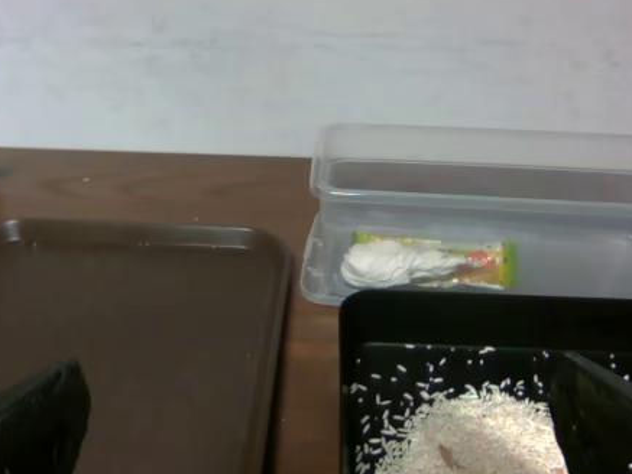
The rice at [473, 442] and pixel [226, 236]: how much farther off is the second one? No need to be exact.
About 17 cm.

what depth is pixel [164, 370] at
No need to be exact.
About 31 cm.

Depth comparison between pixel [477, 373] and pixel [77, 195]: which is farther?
Pixel [77, 195].

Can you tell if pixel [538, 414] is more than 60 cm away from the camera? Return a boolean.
False

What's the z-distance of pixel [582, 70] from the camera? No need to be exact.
About 54 cm.

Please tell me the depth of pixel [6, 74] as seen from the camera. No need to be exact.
About 57 cm.

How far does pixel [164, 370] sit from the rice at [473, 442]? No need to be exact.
About 20 cm.

